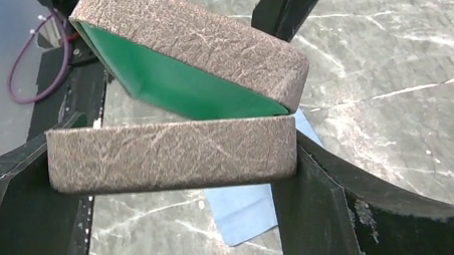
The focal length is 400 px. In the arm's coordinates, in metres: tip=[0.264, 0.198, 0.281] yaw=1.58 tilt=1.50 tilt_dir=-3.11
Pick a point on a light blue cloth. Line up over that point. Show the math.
Light blue cloth: pixel (242, 210)
Going straight down, the gripper lands at: (177, 127)
Offset right in the image ~ -0.036 m (measured parallel to the ground, though from here the point appears right of the landing spot)
Offset up in the image ~ 0.051 m (measured parallel to the ground, though from here the point appears below the landing spot)
Image right, in the arm's axes = (cos(yaw), sin(yaw)) = (cos(1.58), sin(1.58)) = (-0.009, 1.000)
Image up, in the arm's axes = (-sin(yaw), cos(yaw)) = (-1.000, -0.009)
Move = offset right * image right + offset up * image up = -0.036 * (-0.009, 1.000) + 0.051 * (-1.000, -0.009) = (-0.051, -0.036) m
New position = tip + move = (0.264, 0.198) + (-0.051, -0.036) = (0.213, 0.162) m
Distance to move = sqrt((-0.051)**2 + (-0.036)**2) = 0.062 m
Lined up already (within 0.02 m)? 0.062 >= 0.02, so no
